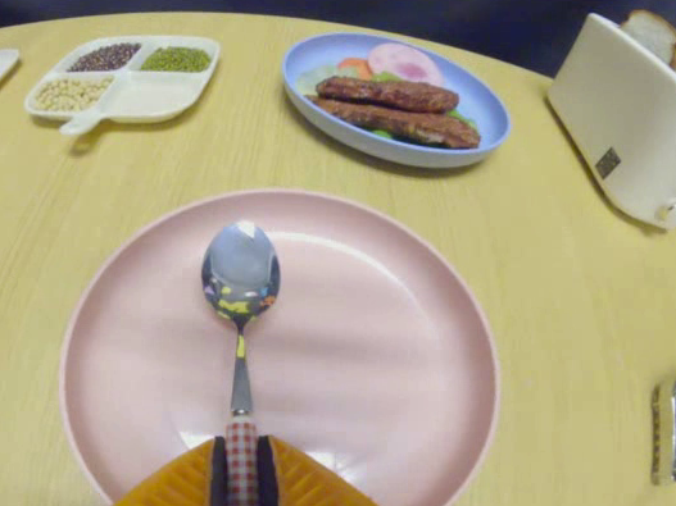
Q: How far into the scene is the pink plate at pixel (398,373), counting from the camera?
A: Roughly 20.5 centimeters.
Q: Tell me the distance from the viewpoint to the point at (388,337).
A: I'd say 21.6 centimeters.
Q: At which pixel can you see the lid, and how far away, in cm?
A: I don't see the lid anywhere in the frame.
